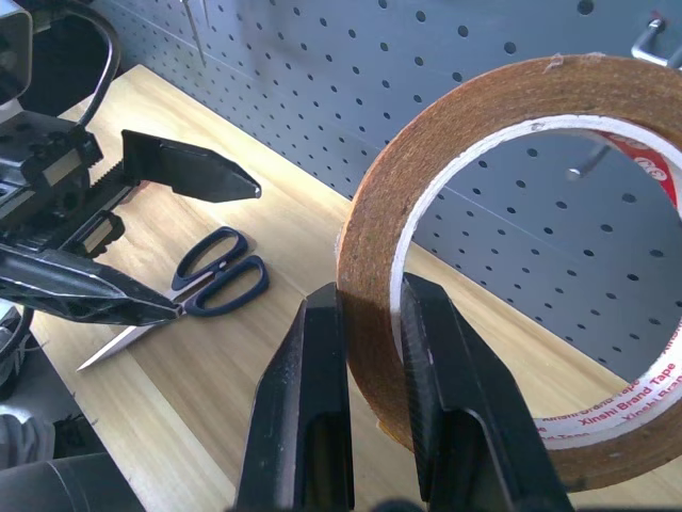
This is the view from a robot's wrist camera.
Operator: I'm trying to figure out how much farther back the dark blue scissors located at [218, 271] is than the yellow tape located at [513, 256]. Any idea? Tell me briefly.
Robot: 8.4 cm, approximately.
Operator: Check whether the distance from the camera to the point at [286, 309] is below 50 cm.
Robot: Yes.
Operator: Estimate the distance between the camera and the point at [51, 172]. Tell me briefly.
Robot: Maybe 17.5 cm.
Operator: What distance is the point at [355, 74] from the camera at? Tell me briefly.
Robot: 30.9 cm, roughly.
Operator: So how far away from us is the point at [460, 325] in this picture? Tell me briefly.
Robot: 8.1 cm from the camera.
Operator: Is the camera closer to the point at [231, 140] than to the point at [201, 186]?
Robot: No.
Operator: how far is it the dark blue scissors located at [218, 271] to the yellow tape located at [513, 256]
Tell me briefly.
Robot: My estimate is 25.5 cm.
